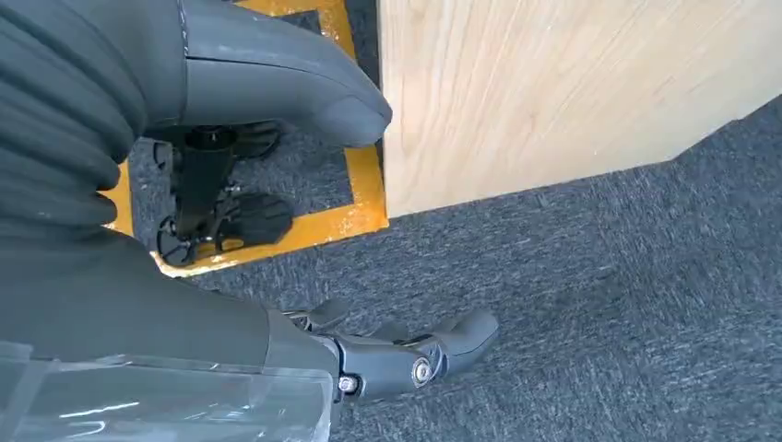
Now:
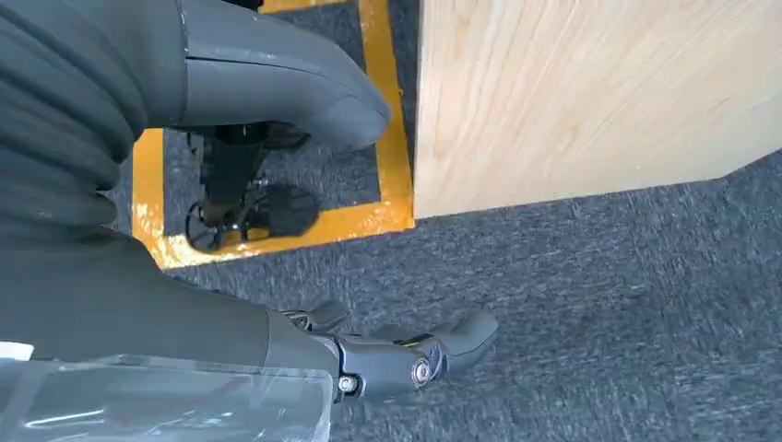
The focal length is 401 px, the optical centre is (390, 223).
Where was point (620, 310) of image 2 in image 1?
[591, 291]
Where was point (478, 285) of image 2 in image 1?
[455, 279]
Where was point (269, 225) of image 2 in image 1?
[243, 234]
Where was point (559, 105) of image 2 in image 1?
[515, 94]
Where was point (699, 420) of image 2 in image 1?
[671, 388]
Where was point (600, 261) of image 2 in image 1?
[569, 246]
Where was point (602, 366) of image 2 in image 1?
[579, 346]
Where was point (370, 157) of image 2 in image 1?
[339, 161]
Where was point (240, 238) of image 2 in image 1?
[214, 250]
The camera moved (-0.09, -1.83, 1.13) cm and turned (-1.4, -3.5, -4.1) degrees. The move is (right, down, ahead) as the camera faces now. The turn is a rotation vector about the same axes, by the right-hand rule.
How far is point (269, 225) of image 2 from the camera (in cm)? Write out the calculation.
In image 1: (243, 234)
Lens distortion: small
Without the rotation = (243, 234) rotated by (1.4, 3.5, 4.1) degrees = (270, 215)
Shift in y = 215 − 225 = -10 px
Pixels from centre = 215 − 223 = -8 px
Depth = (focal length × move down − pixels from centre × move ahead) / shift = (401 × (-1.83) − (-8) × 1.13) / (-10) = (-733.83 − (-9.04)) / (-10) = -724.79 / (-10) = 72.5 cm
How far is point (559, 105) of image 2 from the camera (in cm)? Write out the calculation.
In image 1: (515, 94)
Lens distortion: small
Without the rotation = (515, 94) rotated by (1.4, 3.5, 4.1) degrees = (553, 91)
Shift in y = 91 − 105 = -14 px
Pixels from centre = 91 − 223 = -132 px
Depth = (focal length × move down − pixels from centre × move ahead) / shift = (401 × (-1.83) − (-132) × 1.13) / (-14) = (-733.83 − (-149.16)) / (-14) = -584.67 / (-14) = 41.8 cm
